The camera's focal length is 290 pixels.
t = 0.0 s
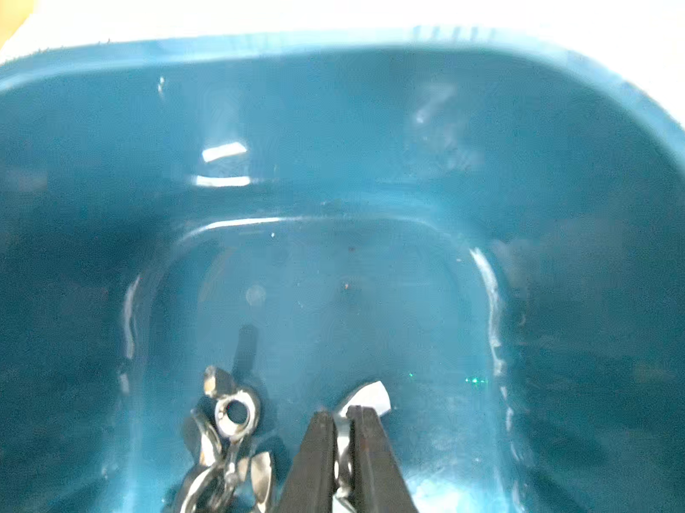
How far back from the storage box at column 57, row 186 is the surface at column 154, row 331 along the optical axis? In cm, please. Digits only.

3.2

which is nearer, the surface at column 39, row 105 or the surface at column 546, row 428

surface at column 39, row 105

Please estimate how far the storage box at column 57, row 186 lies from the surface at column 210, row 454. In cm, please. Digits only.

8.9

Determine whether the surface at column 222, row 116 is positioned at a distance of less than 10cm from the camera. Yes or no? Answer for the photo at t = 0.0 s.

yes

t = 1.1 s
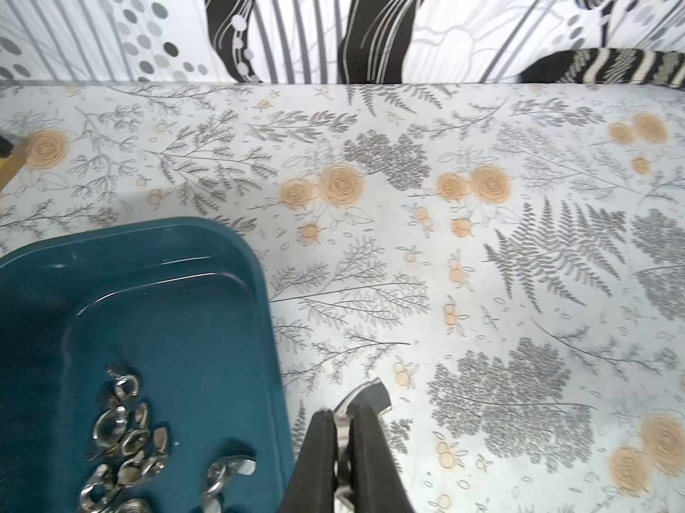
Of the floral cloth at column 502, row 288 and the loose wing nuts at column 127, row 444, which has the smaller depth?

loose wing nuts

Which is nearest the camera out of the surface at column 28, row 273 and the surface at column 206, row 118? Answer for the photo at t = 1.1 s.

surface at column 28, row 273

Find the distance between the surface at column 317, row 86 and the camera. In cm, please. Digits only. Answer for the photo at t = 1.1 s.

29.7

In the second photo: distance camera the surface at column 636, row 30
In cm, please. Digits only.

29.2

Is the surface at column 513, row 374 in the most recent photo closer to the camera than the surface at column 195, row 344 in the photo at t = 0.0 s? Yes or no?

no

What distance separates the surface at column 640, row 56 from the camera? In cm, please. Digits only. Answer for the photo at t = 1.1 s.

30.7

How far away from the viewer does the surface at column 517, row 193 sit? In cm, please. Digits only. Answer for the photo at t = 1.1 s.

27.7

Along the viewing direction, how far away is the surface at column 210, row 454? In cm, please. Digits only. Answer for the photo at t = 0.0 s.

9.8

